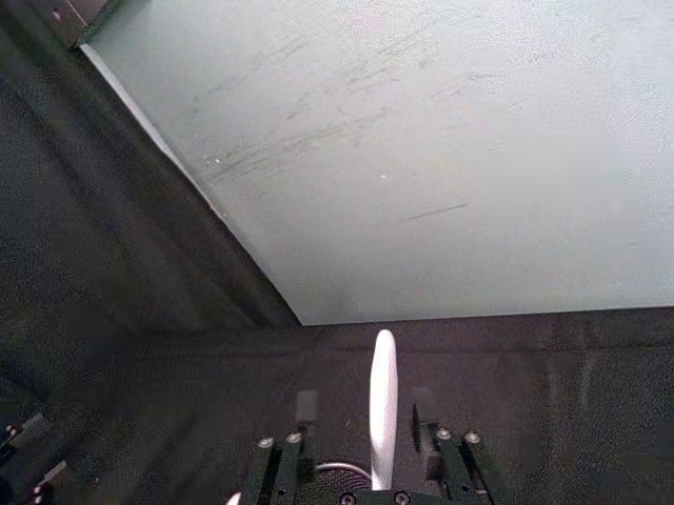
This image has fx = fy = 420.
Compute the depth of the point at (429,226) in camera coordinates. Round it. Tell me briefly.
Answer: Roughly 0.73 m.
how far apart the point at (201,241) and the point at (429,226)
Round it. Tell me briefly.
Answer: Around 0.50 m, point to point.
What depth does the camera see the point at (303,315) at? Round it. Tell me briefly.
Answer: Looks like 1.07 m.
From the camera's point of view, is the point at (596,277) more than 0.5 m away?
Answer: yes
